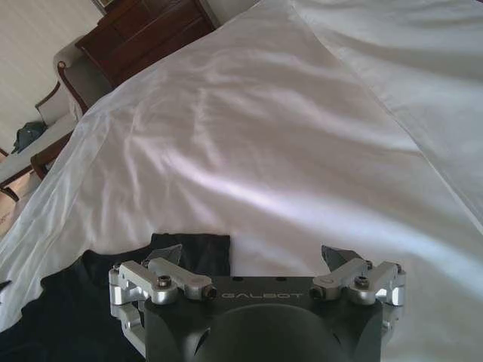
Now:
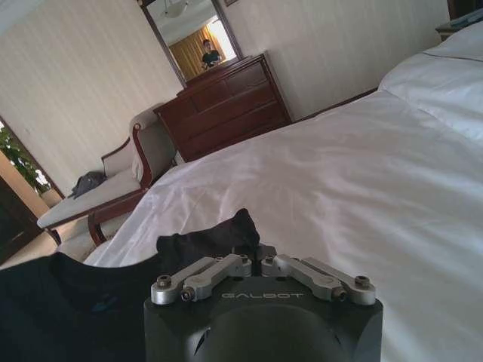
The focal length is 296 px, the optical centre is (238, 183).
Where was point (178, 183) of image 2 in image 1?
[104, 108]
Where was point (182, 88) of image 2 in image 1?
[102, 16]
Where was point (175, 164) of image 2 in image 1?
hidden
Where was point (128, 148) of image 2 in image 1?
[61, 91]
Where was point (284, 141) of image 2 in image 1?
[189, 53]
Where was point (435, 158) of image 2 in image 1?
[282, 44]
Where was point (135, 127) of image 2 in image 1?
[59, 65]
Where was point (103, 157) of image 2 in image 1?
[37, 106]
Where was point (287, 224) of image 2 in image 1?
[175, 115]
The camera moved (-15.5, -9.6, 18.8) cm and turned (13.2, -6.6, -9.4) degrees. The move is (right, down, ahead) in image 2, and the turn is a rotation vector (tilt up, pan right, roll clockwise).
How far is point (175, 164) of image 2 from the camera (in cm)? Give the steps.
In image 1: hidden, so can't triangulate
Depth by eye ≈ 353.7 cm
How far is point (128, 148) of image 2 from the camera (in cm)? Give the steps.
In image 1: (61, 91)
Lens distortion: small
With the camera's turn undone = (61, 91) rotated by (-13.2, 6.6, 9.4) degrees = (122, 143)
Disparity in x = 122 - 128 = -6 px, too small to triangulate
Depth by eye ≈ 343.0 cm
